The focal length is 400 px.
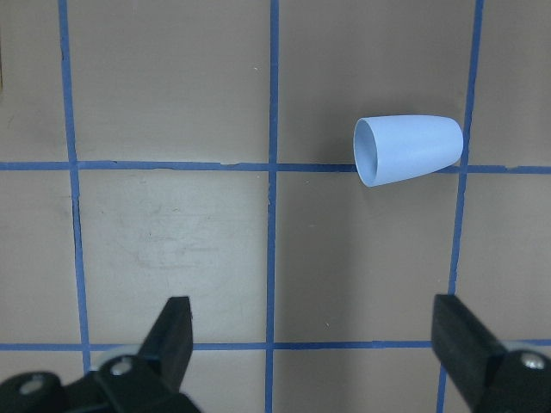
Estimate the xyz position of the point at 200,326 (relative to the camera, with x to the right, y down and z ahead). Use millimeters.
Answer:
(-107, 158, 522)

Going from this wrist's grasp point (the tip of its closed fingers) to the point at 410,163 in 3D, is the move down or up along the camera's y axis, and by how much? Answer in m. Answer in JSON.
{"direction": "up", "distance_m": 0.083}

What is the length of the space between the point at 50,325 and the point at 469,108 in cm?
59.2

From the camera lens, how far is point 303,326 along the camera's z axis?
1.736 feet

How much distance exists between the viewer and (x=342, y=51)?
47.3 cm

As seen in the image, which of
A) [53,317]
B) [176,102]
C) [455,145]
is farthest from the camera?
[53,317]

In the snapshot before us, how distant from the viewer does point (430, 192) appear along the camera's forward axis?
50.7 cm

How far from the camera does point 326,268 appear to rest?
1.696ft

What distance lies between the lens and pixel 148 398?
3.22 inches

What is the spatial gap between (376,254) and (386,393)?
7.89 inches

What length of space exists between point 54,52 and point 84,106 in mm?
66

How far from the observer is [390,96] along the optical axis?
0.485 metres

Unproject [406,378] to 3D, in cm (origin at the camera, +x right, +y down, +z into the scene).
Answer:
(17.0, 23.7, 54.9)

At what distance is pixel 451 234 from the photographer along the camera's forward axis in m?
0.518

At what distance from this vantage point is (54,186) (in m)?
0.483

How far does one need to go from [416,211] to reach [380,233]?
54 millimetres

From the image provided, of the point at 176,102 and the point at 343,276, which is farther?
the point at 343,276

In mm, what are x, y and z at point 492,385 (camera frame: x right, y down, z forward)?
(43, 37, 82)

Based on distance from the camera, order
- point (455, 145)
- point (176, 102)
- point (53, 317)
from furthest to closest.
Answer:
point (53, 317) > point (176, 102) > point (455, 145)

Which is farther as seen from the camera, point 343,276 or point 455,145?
point 343,276

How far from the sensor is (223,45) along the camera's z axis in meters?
0.465

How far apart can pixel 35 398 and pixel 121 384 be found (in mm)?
18

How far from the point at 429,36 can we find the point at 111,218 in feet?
1.442

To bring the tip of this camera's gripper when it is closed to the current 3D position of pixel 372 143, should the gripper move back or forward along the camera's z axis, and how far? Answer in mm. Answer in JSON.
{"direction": "forward", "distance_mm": 313}

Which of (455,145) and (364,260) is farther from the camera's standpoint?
(364,260)

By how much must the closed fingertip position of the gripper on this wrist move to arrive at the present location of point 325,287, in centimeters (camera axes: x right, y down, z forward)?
(4.5, 6.8, 36.2)

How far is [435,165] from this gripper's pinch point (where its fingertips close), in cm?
33.6
